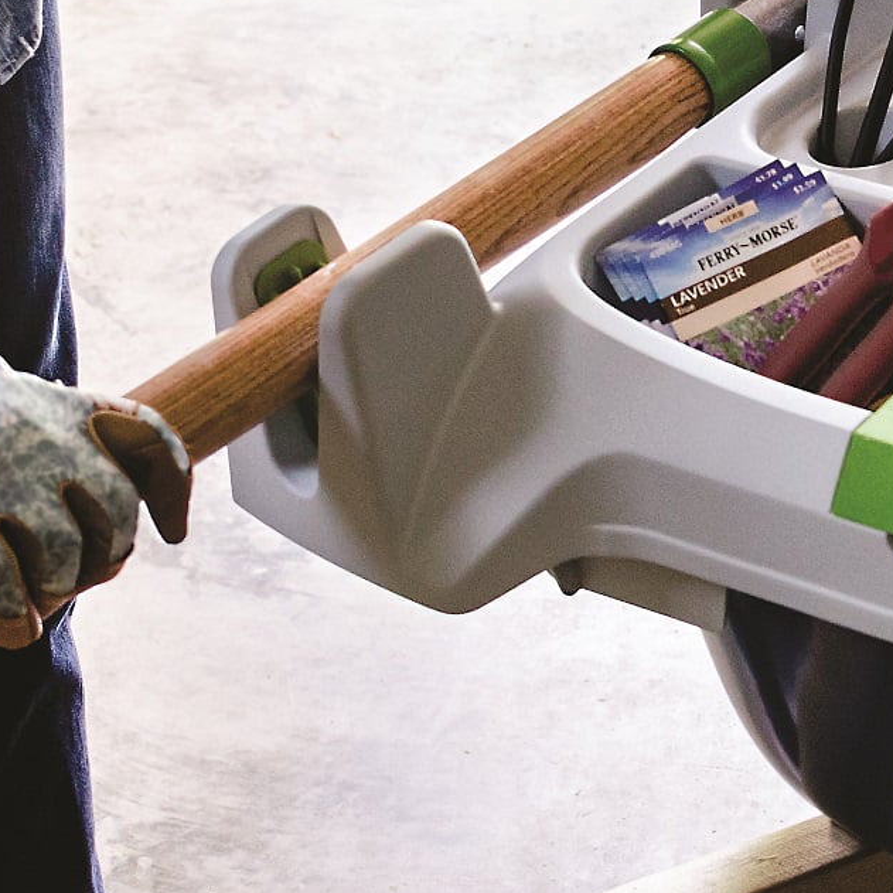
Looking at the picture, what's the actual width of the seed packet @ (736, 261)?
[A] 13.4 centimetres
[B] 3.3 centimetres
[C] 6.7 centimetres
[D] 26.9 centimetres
C
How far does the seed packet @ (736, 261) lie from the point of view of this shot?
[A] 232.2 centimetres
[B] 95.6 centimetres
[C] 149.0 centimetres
C
